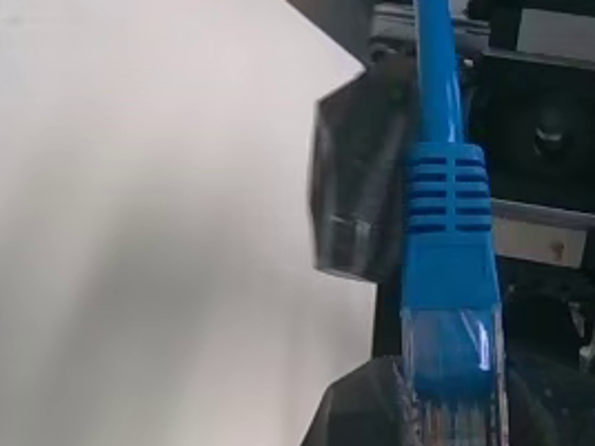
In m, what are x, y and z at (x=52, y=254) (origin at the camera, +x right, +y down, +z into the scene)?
(-0.083, 0.011, 0.308)

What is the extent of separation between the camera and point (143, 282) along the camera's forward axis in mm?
329

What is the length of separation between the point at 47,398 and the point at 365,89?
17.8 cm

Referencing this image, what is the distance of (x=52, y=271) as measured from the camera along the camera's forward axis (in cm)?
30.3

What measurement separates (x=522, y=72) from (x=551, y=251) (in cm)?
3.6

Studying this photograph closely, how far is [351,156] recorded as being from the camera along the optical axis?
0.378 feet

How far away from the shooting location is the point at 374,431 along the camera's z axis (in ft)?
0.254

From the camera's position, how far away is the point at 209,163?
419mm

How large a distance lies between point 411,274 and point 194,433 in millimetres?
207

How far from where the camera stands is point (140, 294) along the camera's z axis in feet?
1.063

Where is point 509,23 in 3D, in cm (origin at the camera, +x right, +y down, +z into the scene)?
(4.0, -3.7, 16.4)

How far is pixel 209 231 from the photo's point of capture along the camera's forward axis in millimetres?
380

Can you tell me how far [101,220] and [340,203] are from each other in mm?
236

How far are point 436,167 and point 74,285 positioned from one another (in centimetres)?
21.9

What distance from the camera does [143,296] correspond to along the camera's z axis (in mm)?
324

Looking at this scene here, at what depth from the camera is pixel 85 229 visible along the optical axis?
0.329m

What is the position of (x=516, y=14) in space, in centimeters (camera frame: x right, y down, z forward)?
(4.1, -3.9, 16.4)
